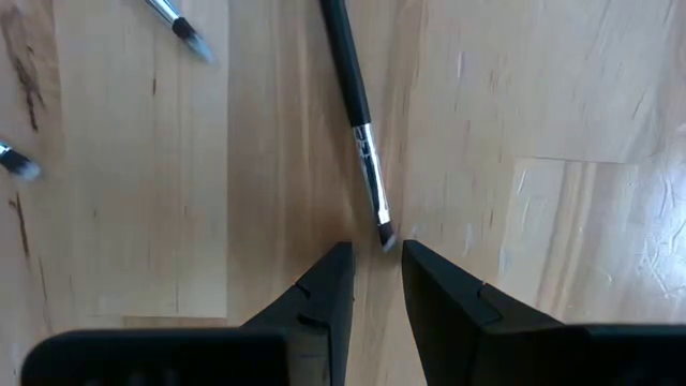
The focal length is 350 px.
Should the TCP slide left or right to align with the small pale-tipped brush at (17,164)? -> left
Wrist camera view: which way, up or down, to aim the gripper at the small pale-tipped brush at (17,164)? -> up
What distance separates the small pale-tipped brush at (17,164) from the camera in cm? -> 8.6
